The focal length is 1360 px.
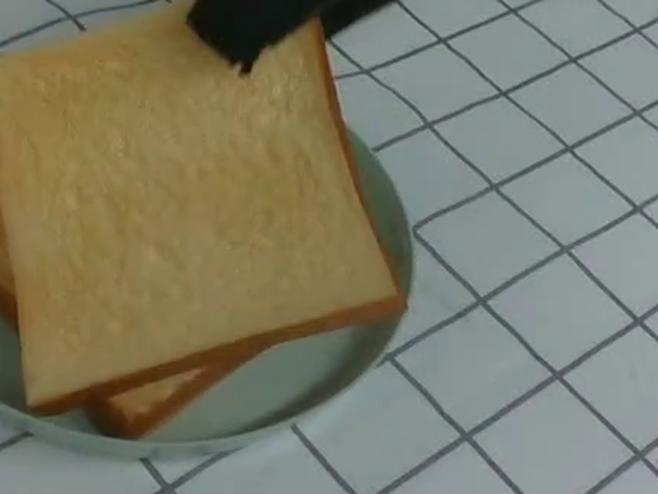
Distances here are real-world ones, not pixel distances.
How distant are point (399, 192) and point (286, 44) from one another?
0.407 feet

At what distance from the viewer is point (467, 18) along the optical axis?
2.105ft

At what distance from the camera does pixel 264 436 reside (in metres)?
0.429

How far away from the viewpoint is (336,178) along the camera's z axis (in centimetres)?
43.6

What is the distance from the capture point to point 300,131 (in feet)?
1.433

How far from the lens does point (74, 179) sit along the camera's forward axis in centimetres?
43.5

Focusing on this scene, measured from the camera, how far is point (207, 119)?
1.435ft

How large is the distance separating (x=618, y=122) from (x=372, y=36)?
0.118 metres

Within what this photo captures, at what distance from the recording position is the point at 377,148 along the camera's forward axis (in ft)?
1.836

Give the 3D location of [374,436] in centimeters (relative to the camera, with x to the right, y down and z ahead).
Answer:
(1.5, 6.3, 45.9)

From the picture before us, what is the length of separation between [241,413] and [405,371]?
68 mm

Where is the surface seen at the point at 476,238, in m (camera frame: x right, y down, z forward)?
(0.059, -0.003, 0.538)

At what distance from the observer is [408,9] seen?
635 mm

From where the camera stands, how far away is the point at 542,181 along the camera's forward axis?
571 millimetres

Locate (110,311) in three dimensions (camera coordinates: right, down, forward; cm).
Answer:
(-6.8, 2.0, 42.2)
